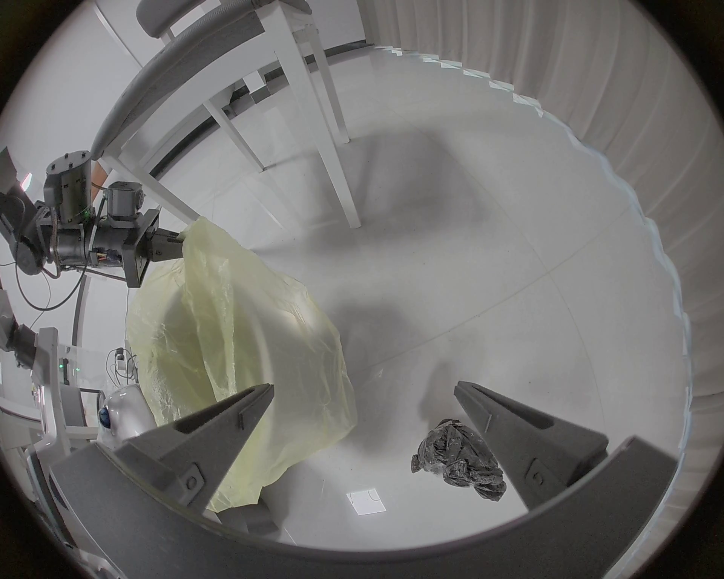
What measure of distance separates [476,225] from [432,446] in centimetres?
42.3

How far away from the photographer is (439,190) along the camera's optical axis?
1.410 feet

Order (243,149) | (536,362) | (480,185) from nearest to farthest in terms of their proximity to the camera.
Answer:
1. (536,362)
2. (480,185)
3. (243,149)

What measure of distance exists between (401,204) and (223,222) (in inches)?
23.33

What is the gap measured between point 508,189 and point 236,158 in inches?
42.35

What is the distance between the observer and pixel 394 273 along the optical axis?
391mm

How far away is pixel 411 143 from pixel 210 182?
892 millimetres

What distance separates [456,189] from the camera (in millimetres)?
422

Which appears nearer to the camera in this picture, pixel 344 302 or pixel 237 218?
pixel 344 302

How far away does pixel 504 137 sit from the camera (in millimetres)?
452

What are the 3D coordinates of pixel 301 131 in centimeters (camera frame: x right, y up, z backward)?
(-25.3, 65.8, -65.4)

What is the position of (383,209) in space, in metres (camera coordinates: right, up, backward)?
(0.052, 0.192, -0.444)

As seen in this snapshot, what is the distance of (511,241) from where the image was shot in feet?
1.171

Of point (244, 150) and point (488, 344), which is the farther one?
point (244, 150)

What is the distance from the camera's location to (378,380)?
339 millimetres

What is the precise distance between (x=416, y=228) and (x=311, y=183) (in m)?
0.341

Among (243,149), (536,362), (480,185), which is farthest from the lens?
(243,149)

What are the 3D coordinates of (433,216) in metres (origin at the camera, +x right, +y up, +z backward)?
(0.163, 0.166, -0.411)

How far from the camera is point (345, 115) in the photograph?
24.90 inches

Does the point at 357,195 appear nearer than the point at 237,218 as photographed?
Yes

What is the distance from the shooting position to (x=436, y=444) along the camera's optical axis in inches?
8.00

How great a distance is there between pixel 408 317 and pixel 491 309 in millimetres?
165

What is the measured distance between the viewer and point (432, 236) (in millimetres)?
398
